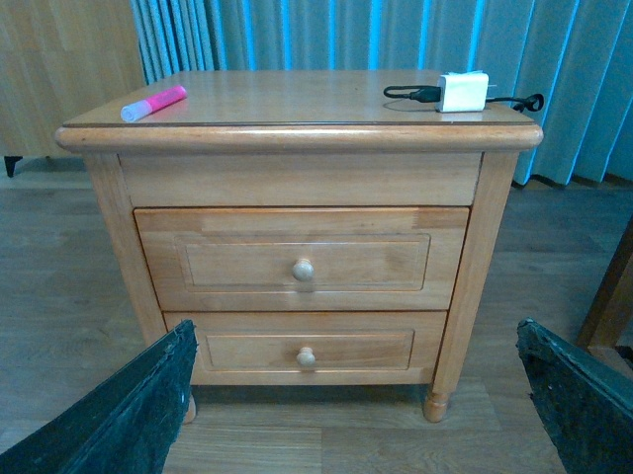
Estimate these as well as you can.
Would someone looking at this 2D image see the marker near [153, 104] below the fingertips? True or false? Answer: false
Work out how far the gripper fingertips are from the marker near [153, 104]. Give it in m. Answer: about 0.407 metres
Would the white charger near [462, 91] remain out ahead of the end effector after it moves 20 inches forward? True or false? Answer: false
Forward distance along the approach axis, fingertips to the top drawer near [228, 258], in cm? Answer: about 32.0 centimetres
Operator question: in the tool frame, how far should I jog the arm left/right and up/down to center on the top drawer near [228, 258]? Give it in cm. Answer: 11.4 centimetres to the left; 18.2 centimetres down
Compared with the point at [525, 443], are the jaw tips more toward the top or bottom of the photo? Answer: top
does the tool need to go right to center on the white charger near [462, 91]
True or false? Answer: true
